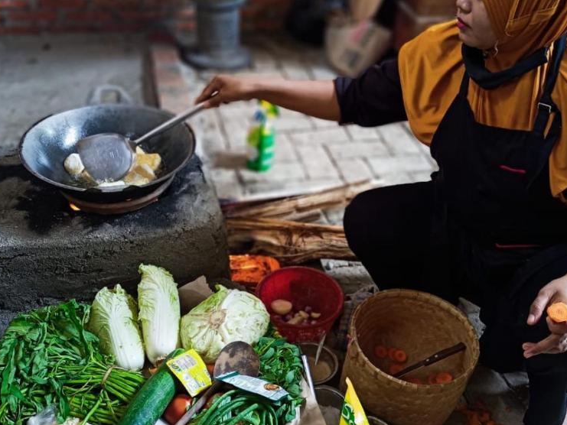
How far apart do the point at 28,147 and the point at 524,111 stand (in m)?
1.83

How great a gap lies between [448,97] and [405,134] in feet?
6.77

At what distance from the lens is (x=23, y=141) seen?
2.61 meters

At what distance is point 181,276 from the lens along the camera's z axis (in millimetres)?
2788

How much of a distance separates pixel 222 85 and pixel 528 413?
1.67 meters

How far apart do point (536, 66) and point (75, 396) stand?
1.85 metres

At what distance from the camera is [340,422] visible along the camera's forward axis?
2.16 meters

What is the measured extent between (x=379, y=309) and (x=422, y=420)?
0.44 metres

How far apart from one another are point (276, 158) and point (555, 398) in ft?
7.39

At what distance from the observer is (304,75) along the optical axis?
5085 mm

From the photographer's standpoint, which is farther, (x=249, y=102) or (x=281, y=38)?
(x=281, y=38)

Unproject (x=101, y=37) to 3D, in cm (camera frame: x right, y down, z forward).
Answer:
(-140, -135, 518)

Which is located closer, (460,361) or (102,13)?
(460,361)

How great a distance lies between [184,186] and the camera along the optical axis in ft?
9.31

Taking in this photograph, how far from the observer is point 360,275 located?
321 centimetres

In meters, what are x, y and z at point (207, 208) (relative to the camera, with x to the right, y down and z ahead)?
(-0.30, -0.02, 2.73)

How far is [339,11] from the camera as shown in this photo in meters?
5.37

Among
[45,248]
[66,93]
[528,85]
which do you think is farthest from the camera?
[66,93]

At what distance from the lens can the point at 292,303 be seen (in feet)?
9.65

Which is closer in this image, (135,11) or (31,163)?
(31,163)

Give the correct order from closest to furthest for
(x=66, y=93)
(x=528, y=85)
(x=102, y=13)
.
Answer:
(x=528, y=85) → (x=66, y=93) → (x=102, y=13)

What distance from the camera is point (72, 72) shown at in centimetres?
458

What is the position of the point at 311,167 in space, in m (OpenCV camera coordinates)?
(0.17, -0.27, 4.05)
